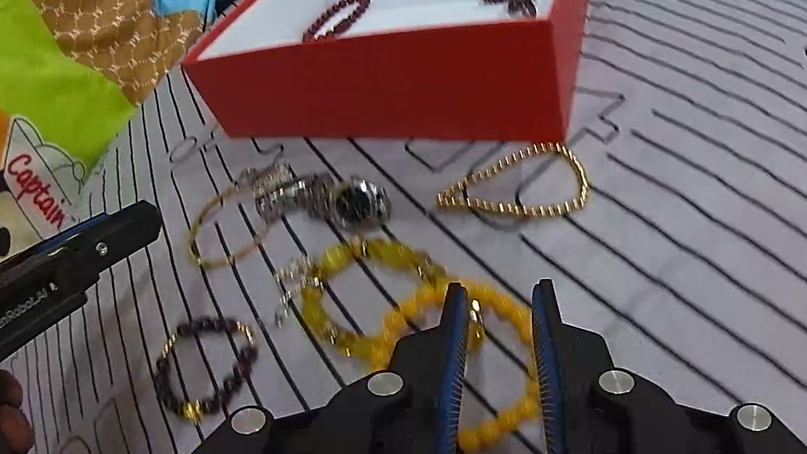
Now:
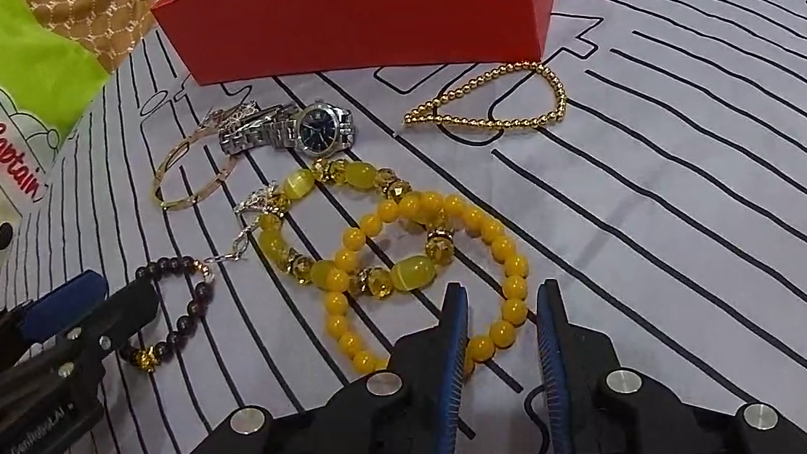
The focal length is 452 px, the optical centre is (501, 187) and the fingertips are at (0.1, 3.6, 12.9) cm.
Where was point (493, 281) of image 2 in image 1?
[519, 361]
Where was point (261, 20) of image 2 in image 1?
[293, 87]
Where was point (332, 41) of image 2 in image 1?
[362, 111]
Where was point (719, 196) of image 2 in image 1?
[725, 286]
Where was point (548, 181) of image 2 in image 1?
[571, 270]
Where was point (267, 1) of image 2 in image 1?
[298, 71]
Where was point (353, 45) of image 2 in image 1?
[383, 117]
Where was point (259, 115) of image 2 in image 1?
[294, 181]
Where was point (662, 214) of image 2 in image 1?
[673, 304]
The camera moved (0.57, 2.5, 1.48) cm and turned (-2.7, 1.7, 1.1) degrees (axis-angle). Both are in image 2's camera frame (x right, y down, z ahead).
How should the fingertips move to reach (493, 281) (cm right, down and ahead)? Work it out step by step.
In image 1: (519, 361)
Lens distortion: too large to triangulate
Depth ≈ 13.8 cm
Right of the camera = (x − centre x) × depth ÷ focal length = (493 − 501) × 13.8 ÷ 452 = -0.2 cm
Down from the camera = (y − centre y) × depth ÷ focal length = (281 − 187) × 13.8 ÷ 452 = 2.9 cm
Offset = (right, down, depth) − fingertips = (-0.2, 2.9, 13.8) − (0.1, 3.6, 12.9) = (-0.3, -0.7, 0.9) cm
Between the fingers? maybe
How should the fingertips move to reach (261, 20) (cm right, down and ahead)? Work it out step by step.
In image 1: (293, 87)
Lens distortion: too large to triangulate
Depth ≈ 19.2 cm
Right of the camera ≈ -12.0 cm
Down from the camera ≈ -8.4 cm
Offset = (right, down, depth) − fingertips = (-12.0, -8.4, 19.2) − (0.1, 3.6, 12.9) = (-12.1, -12.0, 6.3) cm
Between the fingers? no
